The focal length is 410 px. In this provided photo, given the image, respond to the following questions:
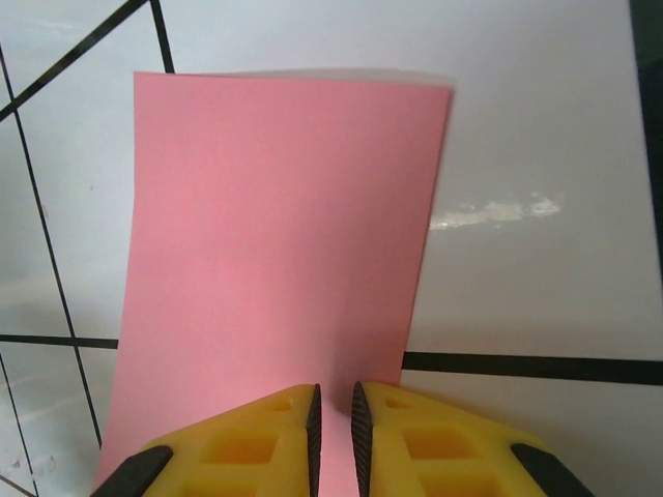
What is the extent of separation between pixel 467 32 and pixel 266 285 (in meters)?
0.069

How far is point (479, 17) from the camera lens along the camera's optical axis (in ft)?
0.216

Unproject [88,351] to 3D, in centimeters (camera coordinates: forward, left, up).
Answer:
(16.8, 10.0, -4.1)

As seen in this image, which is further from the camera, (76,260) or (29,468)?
(29,468)

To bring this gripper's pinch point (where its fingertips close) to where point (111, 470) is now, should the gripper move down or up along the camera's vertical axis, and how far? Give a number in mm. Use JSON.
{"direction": "down", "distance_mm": 60}

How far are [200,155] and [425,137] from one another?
0.204 feet

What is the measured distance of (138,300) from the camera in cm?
13.9

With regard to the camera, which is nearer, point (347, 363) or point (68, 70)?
point (347, 363)

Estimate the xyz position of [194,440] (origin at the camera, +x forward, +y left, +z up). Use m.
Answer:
(0.066, 0.022, -0.031)

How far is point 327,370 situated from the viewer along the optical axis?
9.7 centimetres

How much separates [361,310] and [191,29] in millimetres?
81

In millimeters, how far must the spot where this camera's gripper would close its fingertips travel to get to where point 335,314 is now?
21

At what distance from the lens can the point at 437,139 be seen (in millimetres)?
73

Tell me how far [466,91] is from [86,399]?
192 millimetres

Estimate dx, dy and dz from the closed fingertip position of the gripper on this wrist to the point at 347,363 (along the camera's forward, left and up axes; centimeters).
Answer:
(0.1, -0.2, 0.9)

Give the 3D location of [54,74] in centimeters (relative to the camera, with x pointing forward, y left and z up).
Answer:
(14.2, 9.7, 6.3)

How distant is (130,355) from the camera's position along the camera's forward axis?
149mm

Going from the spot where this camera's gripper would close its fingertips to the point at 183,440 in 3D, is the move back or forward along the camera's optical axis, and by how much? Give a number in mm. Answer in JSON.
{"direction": "back", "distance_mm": 27}

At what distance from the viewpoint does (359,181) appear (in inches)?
3.28

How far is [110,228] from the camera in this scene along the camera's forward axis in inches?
5.52

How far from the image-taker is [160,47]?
0.359ft

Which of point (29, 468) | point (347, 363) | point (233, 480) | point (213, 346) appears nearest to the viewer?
point (233, 480)

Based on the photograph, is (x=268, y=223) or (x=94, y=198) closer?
(x=268, y=223)

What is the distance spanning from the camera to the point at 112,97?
0.413 ft

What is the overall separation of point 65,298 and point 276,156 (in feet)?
0.430

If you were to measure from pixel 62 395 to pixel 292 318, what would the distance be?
157 millimetres

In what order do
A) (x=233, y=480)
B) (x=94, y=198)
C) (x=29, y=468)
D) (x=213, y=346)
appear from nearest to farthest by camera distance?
(x=233, y=480)
(x=213, y=346)
(x=94, y=198)
(x=29, y=468)
